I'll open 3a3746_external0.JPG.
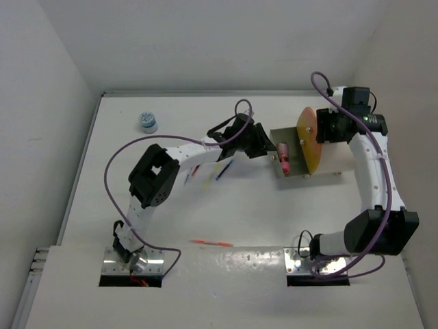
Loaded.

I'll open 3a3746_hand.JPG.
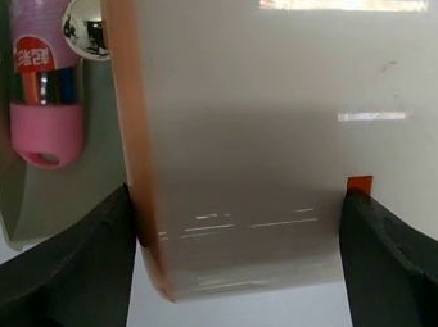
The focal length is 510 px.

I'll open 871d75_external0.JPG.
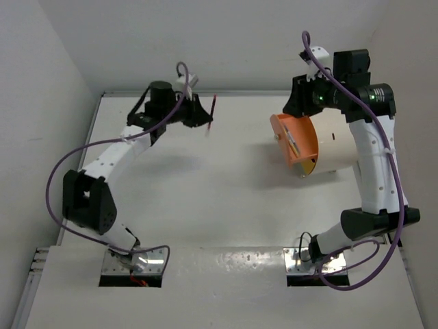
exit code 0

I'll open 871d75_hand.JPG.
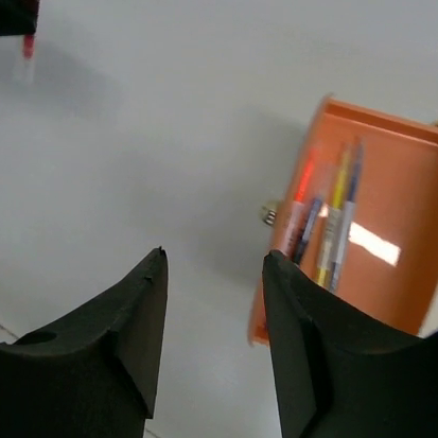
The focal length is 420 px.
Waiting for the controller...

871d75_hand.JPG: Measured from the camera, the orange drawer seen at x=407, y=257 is 31.2 centimetres away.
